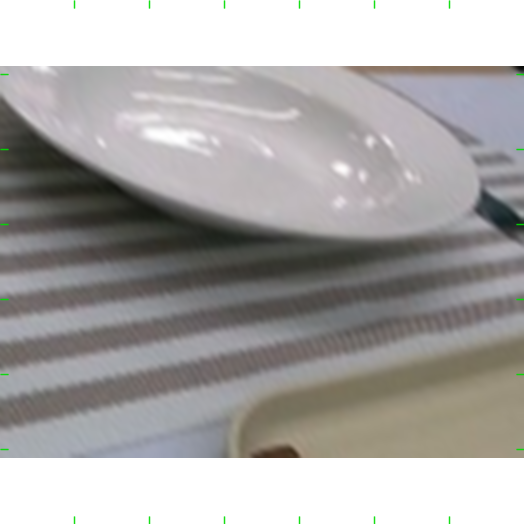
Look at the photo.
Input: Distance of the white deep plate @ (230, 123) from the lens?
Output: The camera is 43.1 cm from the white deep plate @ (230, 123).
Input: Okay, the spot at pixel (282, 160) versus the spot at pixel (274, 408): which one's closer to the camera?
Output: The spot at pixel (274, 408) is in front.
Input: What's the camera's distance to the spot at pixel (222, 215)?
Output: The camera is 29.2 cm from the spot at pixel (222, 215).
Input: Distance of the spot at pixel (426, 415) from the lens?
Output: The depth is 28.2 cm.
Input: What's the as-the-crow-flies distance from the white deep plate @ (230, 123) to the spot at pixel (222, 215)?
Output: They're about 14.9 cm apart.
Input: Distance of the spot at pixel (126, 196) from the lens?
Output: The spot at pixel (126, 196) sits about 35.3 cm away.
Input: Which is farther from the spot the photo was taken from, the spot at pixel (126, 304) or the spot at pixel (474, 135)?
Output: The spot at pixel (474, 135) is the farther one.
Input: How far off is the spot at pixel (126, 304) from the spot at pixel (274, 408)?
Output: About 6.9 cm.
